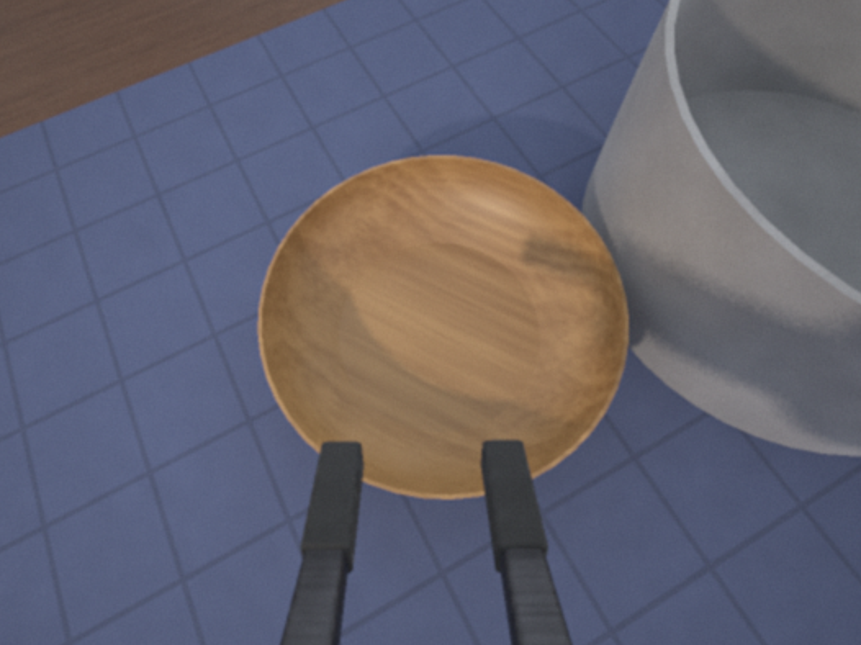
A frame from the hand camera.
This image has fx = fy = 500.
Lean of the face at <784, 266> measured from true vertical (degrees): 0
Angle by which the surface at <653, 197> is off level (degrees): 90
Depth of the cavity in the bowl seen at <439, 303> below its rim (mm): 29
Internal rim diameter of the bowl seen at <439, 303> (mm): 133
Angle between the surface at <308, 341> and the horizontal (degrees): 38
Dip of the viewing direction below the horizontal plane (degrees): 69
